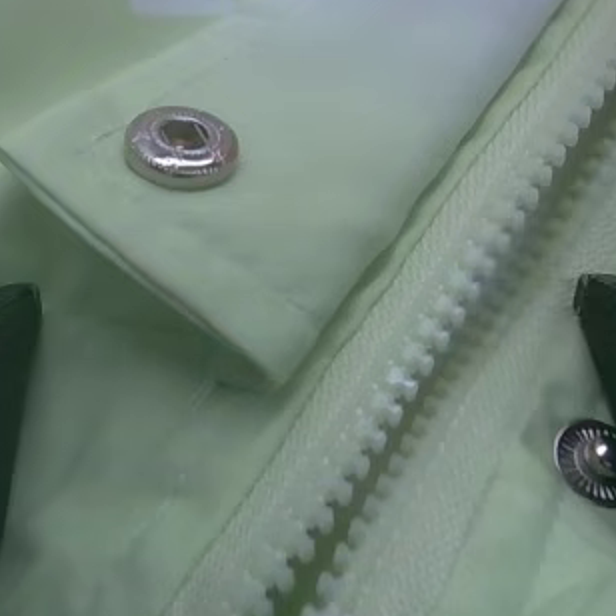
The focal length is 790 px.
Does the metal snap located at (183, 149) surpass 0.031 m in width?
No.
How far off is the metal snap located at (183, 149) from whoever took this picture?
~0.090 m.
